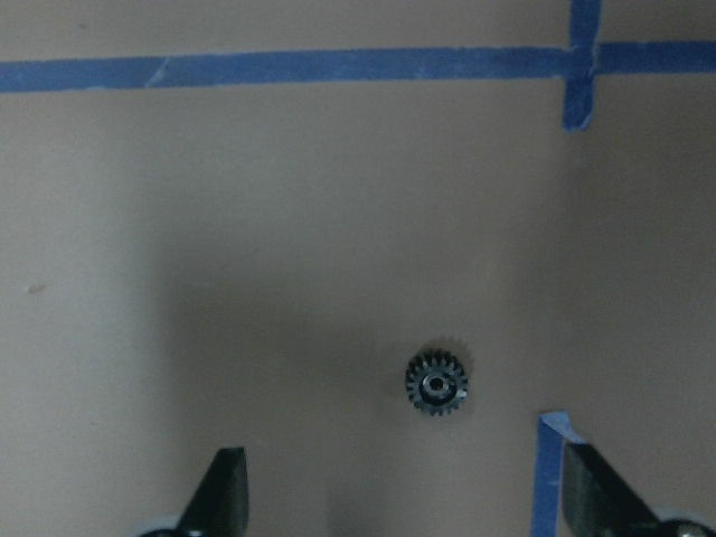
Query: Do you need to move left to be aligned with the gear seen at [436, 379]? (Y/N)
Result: N
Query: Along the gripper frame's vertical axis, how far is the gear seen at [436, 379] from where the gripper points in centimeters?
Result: 1.4 centimeters up relative to the gripper axis.
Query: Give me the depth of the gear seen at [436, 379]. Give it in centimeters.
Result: Roughly 19.0 centimeters from the viewpoint.
